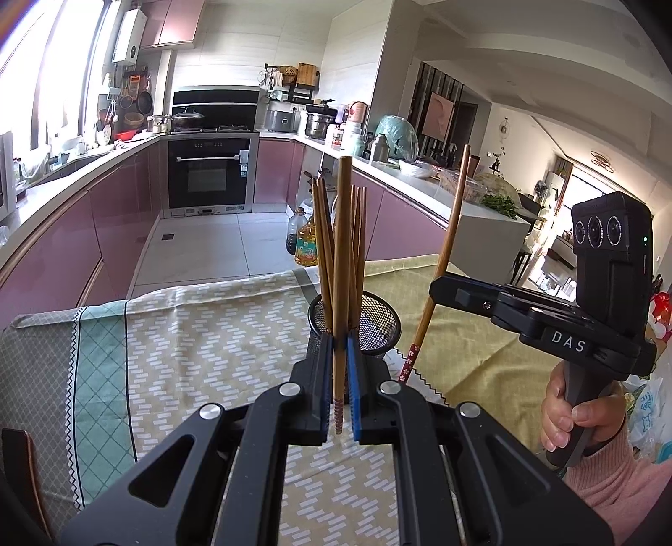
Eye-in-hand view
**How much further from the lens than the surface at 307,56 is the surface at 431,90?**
~0.80 meters

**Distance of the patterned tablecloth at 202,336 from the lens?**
~0.29 meters

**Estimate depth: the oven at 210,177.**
~1.99 meters

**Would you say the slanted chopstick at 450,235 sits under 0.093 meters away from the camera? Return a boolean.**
False

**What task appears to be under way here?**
Chopsticks are being moved into or out of a holder using hand-held grippers.

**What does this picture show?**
A gripper holds a chopstick near a mesh holder on a cloth-covered table, with another hand-held gripper on the right and a kitchen with pink cabinets behind.

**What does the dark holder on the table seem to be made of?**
Black metal mesh

